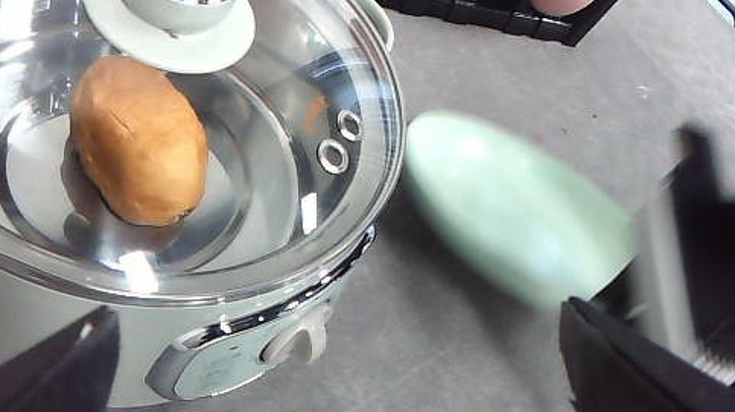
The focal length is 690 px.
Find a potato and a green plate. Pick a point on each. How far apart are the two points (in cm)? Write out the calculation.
Potato: pixel (136, 128), depth ≈ 33.2 cm
Green plate: pixel (524, 219), depth ≈ 50.1 cm
Difference in the image plane ≈ 23.7 cm
Depth difference = 50.1 − 33.2 = 16.9 cm
Straight-line distance = √(difference in the image plane² + depth difference²) = √(23.7² + 16.9²) = 29.1 cm
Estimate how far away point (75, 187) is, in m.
0.37
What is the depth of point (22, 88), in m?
0.38
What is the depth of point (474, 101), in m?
0.61
